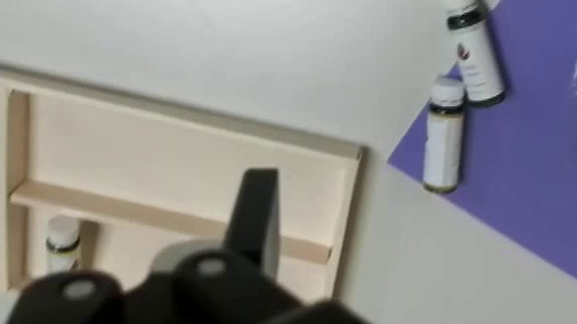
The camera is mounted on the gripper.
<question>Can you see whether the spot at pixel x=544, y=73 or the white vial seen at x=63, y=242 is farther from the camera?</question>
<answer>white vial seen at x=63, y=242</answer>
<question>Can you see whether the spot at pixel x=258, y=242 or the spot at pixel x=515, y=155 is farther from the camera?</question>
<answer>spot at pixel x=515, y=155</answer>
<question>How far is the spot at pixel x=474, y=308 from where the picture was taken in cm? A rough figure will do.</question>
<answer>57</answer>
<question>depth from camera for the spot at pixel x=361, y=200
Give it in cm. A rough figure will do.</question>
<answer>55</answer>
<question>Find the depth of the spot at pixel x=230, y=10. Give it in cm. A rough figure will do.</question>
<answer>51</answer>
